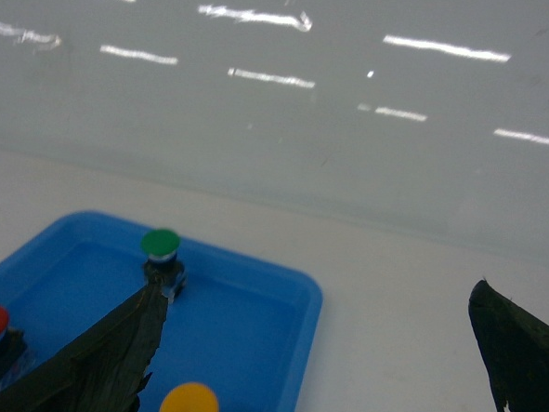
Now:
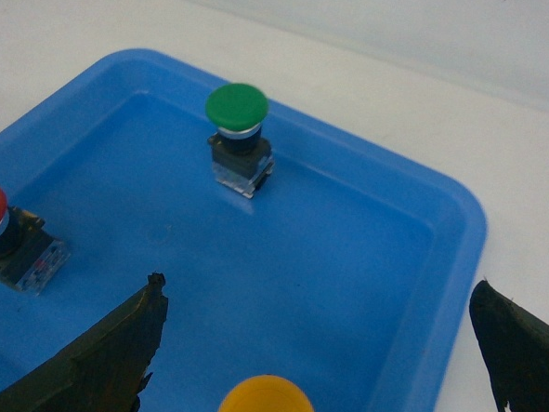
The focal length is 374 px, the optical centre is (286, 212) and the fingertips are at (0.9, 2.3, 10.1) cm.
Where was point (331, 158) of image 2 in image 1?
[226, 270]
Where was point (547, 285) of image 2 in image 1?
[368, 330]
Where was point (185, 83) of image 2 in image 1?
[119, 230]
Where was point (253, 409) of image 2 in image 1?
[180, 402]
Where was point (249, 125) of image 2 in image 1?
[168, 251]
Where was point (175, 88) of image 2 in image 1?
[111, 235]
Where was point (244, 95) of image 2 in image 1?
[165, 235]
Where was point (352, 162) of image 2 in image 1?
[240, 271]
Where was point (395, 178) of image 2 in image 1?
[267, 276]
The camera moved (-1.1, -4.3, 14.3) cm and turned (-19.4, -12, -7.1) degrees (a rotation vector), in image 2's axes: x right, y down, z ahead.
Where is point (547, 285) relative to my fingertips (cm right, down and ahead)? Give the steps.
Match in image 1: (368, 330)
Lens distortion: small
Without the rotation = (368, 330) rotated by (19.4, 12, 7.1) degrees = (441, 217)
Parallax in x = 441 − 547 = -106 px
Pixels from centre = 441 − 286 = 155 px
Depth = (focal length × move right − pixels from centre × move ahead) ÷ parallax = (374 × (-1.1) − 155 × 14.3) ÷ (-106) = (-411.4 − 2216.5) ÷ (-106) = -2627.9 ÷ (-106) = 24.8 cm
Right of the camera = (x − centre x) × depth ÷ focal length = (547 − 286) × 24.8 ÷ 374 = 17.3 cm
Down from the camera = (y − centre y) × depth ÷ focal length = (285 − 212) × 24.8 ÷ 374 = 4.8 cm
From the fingertips = (right, down, depth) − fingertips = (17.3, 4.8, 24.8) − (0.9, 2.3, 10.1) = (16.4, 2.5, 14.7) cm
Between the fingers? no
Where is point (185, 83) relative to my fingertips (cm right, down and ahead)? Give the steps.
Match in image 1: (119, 230)
Lens distortion: small
Without the rotation = (119, 230) rotated by (19.4, 12, 7.1) degrees = (208, 87)
Parallax in x = 208 − 185 = 23 px
Pixels from centre = 208 − 286 = -78 px
Depth = (focal length × move right − pixels from centre × move ahead) ÷ parallax = (374 × (-1.1) − (-78) × 14.3) ÷ 23 = (-411.4 − (-1115.4)) ÷ 23 = 704 ÷ 23 = 30.6 cm
Right of the camera ≈ -8.3 cm
Down from the camera ≈ -10.7 cm
From the fingertips = (right, down, depth) − fingertips = (-8.3, -10.7, 30.6) − (0.9, 2.3, 10.1) = (-9.2, -13.0, 20.5) cm
Between the fingers? no
